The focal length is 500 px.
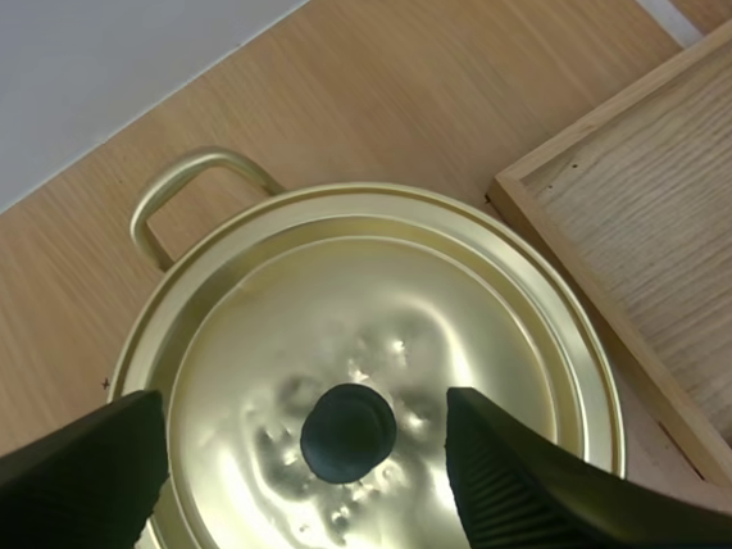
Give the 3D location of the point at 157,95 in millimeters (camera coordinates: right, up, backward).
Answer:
(-116, 99, -275)

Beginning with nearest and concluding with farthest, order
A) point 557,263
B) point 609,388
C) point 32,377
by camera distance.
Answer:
point 609,388
point 557,263
point 32,377

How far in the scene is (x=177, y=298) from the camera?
0.175 m

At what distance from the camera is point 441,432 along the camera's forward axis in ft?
0.528

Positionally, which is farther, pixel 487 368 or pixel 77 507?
pixel 487 368

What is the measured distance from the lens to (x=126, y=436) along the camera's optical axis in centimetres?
9.6

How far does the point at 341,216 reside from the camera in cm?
18.0

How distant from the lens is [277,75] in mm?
275

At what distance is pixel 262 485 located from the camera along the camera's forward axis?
0.164m

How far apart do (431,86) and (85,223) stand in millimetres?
201

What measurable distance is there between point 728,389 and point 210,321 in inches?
8.62

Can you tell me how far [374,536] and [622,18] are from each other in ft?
0.895

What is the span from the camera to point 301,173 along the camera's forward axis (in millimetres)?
263

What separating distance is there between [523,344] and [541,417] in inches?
0.96

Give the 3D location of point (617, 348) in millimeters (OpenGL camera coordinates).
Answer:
(110, -32, -218)

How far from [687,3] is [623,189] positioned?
0.110 meters

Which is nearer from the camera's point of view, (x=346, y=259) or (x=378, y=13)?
(x=346, y=259)

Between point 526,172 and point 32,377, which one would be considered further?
point 32,377

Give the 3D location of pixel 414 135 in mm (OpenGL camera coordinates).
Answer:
(25, 72, -261)

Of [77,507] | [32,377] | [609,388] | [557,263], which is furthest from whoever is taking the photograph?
[32,377]

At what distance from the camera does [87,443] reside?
0.083 metres

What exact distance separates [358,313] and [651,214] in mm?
153

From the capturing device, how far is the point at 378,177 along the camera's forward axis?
10.16 inches
